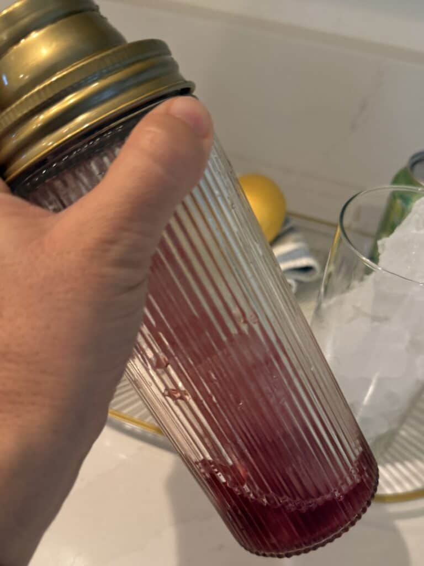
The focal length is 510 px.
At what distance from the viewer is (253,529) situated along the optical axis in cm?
27

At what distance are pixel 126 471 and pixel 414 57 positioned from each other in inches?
13.9

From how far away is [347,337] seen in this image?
302 millimetres

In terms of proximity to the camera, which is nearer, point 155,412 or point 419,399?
point 155,412

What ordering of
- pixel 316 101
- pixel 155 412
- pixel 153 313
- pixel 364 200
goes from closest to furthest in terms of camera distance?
pixel 153 313 → pixel 155 412 → pixel 364 200 → pixel 316 101

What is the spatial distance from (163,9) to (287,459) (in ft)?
1.13

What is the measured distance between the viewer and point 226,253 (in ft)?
0.71

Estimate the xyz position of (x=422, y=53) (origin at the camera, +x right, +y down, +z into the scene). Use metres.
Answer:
(0.15, -0.17, 0.37)

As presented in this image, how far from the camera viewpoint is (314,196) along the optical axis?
0.47 m

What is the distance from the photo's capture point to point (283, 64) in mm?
398

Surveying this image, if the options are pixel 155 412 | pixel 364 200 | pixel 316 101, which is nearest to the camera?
pixel 155 412

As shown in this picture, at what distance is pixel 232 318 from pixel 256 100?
263 millimetres

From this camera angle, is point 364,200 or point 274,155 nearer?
point 364,200

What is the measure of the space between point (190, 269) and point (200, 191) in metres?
0.03

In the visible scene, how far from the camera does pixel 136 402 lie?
366 mm

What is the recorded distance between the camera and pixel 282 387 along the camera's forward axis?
0.81ft

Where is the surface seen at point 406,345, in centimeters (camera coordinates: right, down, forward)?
(11, 3, 28)

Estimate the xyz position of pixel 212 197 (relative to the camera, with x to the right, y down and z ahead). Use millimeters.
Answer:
(0, -35, 210)

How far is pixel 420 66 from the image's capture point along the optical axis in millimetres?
367

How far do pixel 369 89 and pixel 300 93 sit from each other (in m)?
0.05

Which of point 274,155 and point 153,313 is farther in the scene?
point 274,155

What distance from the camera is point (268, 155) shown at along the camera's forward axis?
460 mm

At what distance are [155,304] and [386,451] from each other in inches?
8.8
